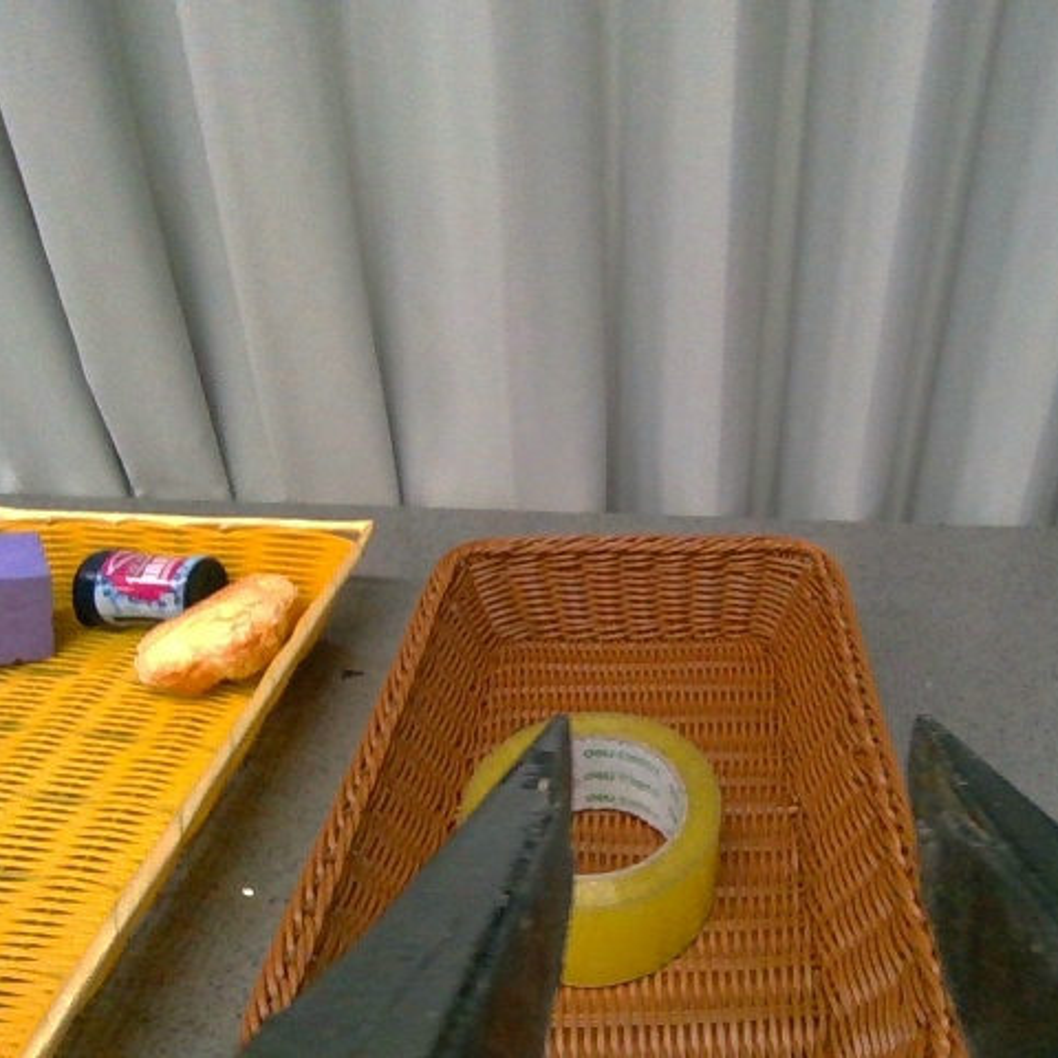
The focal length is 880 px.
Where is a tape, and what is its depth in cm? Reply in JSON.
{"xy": [638, 915], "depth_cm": 33.7}
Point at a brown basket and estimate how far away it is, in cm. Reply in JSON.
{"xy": [721, 638], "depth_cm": 55.5}
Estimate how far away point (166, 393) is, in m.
0.663
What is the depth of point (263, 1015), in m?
0.283
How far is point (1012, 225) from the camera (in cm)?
61.4
